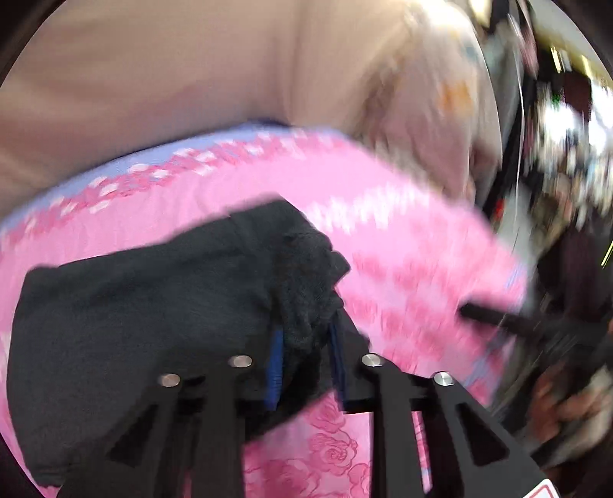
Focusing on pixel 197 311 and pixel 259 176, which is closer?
pixel 197 311

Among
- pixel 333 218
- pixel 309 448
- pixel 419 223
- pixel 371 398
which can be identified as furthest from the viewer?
pixel 419 223

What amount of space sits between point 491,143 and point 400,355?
0.650 m

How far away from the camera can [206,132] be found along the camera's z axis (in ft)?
1.524

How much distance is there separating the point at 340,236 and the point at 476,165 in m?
0.601

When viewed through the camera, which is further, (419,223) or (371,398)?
(419,223)

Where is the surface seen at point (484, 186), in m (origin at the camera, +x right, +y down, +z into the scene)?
(0.575, -0.231, 0.589)

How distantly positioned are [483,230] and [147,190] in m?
0.583

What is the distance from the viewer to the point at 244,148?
0.420 meters

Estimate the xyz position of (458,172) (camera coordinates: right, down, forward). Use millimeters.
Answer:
(400, -226, 510)

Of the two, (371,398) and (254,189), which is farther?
(254,189)

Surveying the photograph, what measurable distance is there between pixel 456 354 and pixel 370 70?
0.669m

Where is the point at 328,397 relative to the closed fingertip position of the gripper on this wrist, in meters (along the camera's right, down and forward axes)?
(0.013, 0.056, 0.003)

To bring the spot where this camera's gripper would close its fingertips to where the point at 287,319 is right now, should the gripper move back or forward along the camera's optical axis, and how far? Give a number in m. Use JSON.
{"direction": "back", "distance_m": 0.023}

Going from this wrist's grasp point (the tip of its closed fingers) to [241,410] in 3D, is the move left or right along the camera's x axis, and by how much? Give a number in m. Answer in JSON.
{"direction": "left", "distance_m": 0.021}

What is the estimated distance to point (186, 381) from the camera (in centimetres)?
6.3

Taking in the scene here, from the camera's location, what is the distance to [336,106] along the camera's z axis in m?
0.537

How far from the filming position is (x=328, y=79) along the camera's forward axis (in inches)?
18.15

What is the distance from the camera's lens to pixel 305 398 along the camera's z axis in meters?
0.117

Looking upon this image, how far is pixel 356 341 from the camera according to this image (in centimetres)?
9.0

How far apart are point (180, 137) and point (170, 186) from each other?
0.730 feet

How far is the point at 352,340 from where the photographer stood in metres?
0.090

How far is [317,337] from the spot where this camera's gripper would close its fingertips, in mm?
22

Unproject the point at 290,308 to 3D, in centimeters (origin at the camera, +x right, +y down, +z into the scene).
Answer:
(-0.8, 2.5, 11.1)

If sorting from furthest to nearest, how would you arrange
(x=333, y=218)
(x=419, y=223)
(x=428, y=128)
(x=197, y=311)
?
(x=428, y=128)
(x=419, y=223)
(x=333, y=218)
(x=197, y=311)

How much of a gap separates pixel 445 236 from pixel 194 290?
0.334 meters

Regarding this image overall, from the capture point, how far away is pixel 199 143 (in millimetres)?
420
